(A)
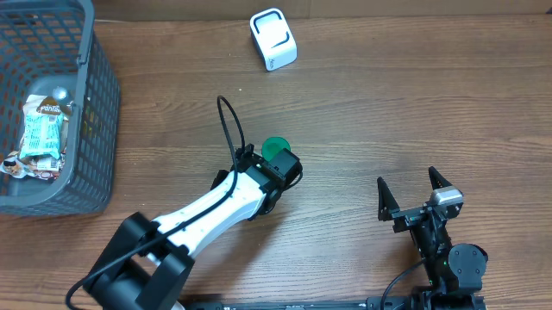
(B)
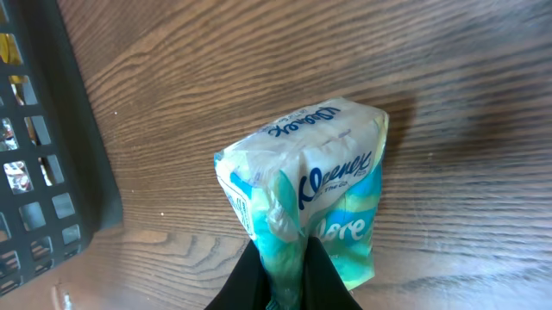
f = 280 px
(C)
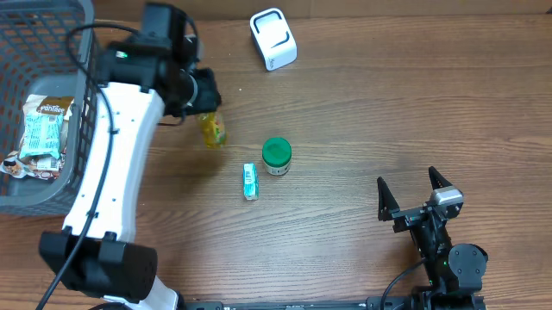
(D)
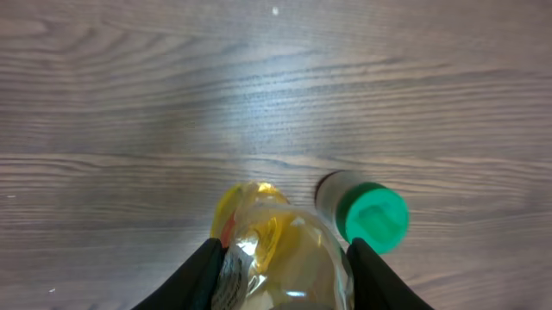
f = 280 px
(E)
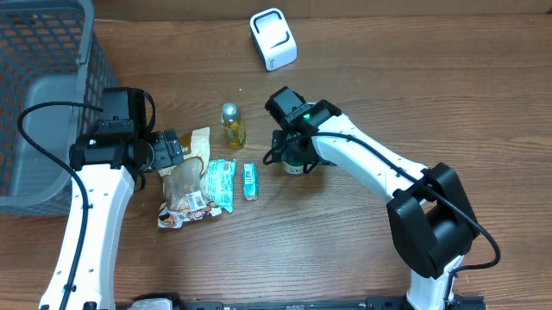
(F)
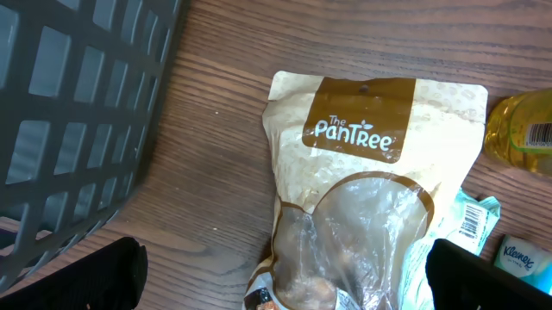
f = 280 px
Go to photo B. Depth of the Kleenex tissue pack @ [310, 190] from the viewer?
0.081 m or so.

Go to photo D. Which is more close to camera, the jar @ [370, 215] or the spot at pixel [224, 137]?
The jar @ [370, 215] is closer.

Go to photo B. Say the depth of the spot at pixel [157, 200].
About 0.255 m from the camera.

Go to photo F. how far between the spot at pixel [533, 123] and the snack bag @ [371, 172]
I get 0.112 m.

